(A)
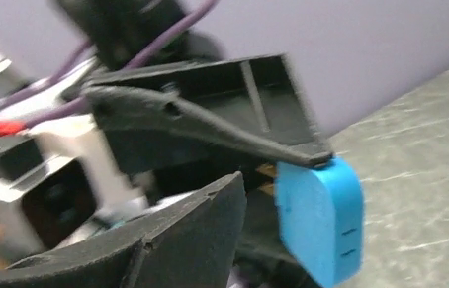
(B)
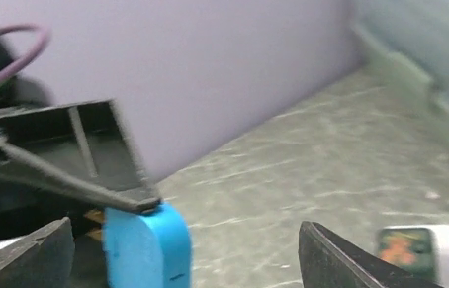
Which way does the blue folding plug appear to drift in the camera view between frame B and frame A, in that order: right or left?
right
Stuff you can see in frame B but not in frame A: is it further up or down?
up
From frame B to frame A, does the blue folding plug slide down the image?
no
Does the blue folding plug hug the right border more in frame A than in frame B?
yes
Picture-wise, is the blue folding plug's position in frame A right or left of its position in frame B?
right
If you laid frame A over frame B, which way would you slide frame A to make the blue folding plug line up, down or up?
down
